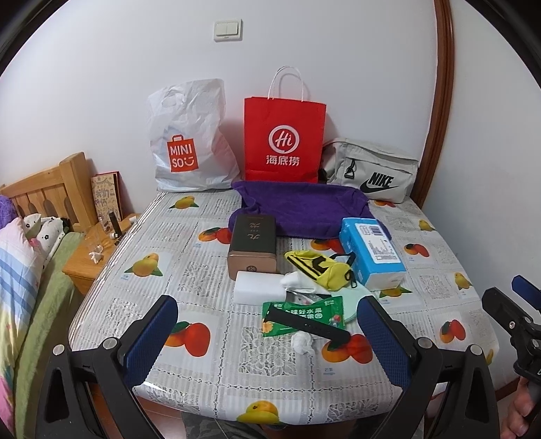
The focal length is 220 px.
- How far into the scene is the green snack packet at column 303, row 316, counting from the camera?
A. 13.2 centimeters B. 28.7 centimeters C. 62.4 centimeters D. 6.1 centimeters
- B.
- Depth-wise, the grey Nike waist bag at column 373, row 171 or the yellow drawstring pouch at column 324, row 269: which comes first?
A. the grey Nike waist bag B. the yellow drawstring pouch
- B.
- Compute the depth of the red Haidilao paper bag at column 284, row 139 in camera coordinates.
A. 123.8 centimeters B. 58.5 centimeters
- B.
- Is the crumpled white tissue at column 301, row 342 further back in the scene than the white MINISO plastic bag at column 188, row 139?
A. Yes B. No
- B.
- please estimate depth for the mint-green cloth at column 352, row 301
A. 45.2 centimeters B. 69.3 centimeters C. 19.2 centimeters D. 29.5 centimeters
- D.
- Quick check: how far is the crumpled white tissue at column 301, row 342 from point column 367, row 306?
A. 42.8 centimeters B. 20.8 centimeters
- B.
